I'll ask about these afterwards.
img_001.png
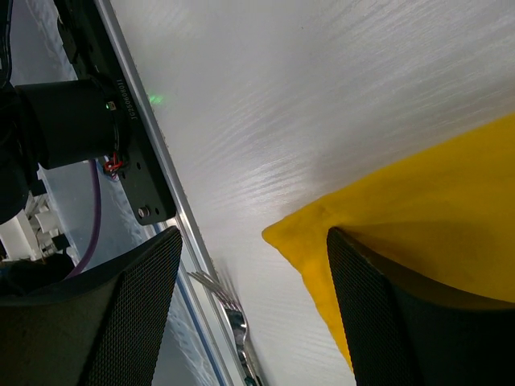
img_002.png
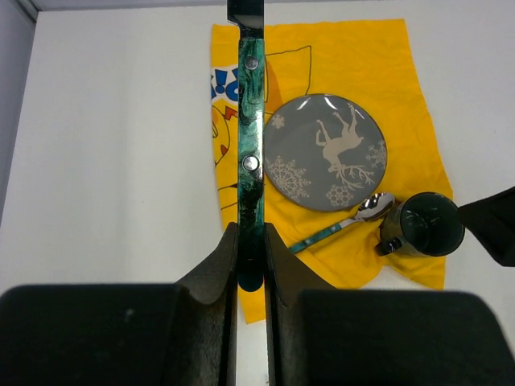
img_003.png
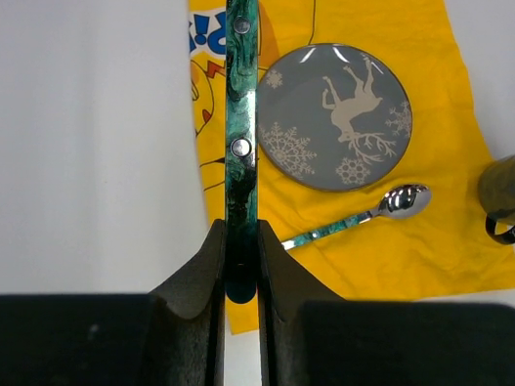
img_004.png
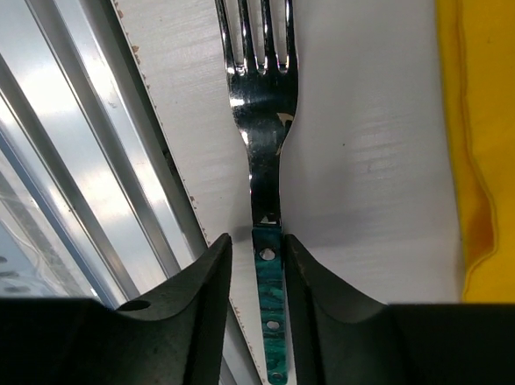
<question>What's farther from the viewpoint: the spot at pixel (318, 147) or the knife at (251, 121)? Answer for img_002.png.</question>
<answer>The spot at pixel (318, 147)</answer>
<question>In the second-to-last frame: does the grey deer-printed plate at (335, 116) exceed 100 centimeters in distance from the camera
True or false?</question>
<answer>False</answer>
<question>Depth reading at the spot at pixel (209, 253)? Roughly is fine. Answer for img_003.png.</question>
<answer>11 centimeters</answer>
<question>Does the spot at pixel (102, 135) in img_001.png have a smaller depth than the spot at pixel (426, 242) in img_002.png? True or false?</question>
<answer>True</answer>
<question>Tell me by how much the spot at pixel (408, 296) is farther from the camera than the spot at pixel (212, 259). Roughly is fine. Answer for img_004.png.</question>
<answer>5 centimeters</answer>
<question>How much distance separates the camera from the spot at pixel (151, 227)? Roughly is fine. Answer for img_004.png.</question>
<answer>16 centimeters</answer>
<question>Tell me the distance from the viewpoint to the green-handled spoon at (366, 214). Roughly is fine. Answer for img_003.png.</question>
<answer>49 centimeters</answer>
